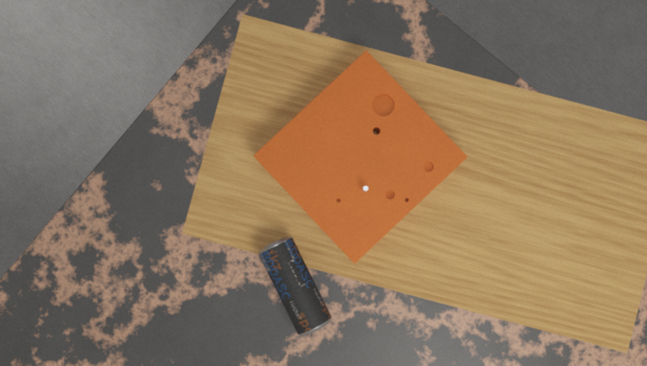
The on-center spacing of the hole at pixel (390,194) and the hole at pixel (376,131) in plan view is 9.0 centimeters.
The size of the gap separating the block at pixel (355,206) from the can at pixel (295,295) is 3.9 centimeters.
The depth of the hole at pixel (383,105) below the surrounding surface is 0.6 centimeters.
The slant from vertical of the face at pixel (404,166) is 90 deg.
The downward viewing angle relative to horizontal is 88 deg.
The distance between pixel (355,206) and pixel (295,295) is 14.7 centimeters.
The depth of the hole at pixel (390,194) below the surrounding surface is 0.7 centimeters.
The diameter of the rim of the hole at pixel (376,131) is 1.1 centimeters.
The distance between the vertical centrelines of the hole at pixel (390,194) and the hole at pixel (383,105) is 12.5 centimeters.
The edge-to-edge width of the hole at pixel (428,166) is 1.4 centimeters.
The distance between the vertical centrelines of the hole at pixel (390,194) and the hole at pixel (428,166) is 6.6 centimeters.
